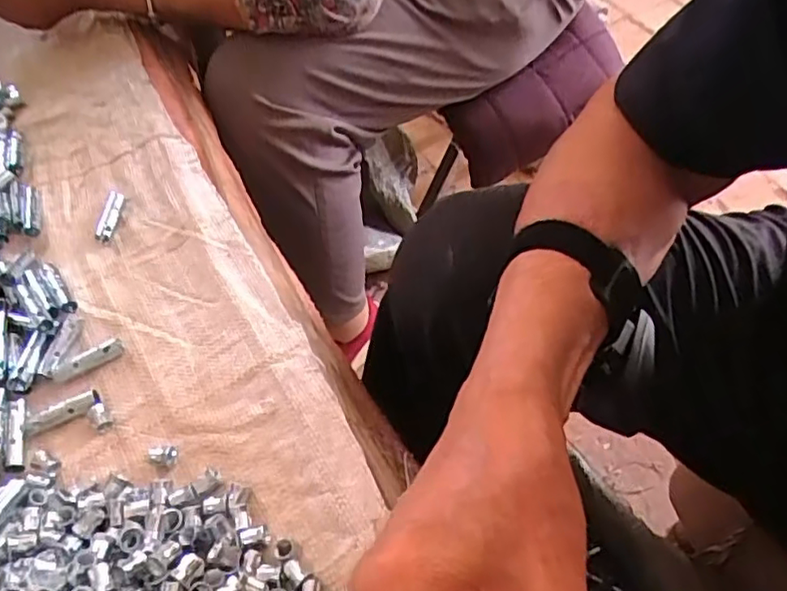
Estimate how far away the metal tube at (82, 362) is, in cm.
37.5
